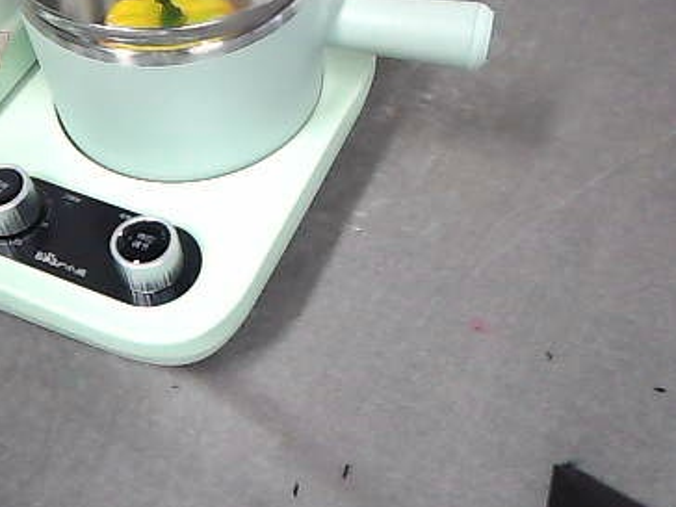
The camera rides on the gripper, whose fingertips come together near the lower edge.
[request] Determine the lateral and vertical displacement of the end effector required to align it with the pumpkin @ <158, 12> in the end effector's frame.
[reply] left 0.042m, then up 0.051m
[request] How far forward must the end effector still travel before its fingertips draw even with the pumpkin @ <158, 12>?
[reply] ~0.361m
